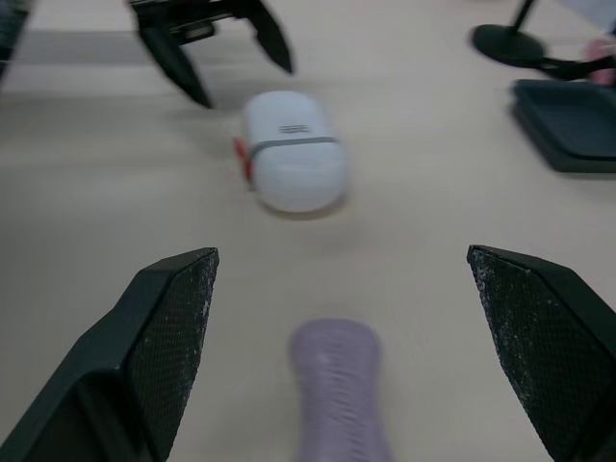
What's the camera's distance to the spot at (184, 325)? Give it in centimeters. The camera is 7.7 centimetres from the spot at (184, 325).
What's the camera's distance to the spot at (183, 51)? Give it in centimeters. The camera is 26.3 centimetres from the spot at (183, 51).
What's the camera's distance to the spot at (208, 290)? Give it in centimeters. The camera is 9.7 centimetres from the spot at (208, 290).
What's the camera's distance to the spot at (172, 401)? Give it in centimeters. The camera is 7.0 centimetres from the spot at (172, 401).
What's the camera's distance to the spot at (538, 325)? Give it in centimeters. The camera is 7.3 centimetres from the spot at (538, 325).
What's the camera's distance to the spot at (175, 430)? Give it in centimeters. The camera is 7.2 centimetres from the spot at (175, 430).
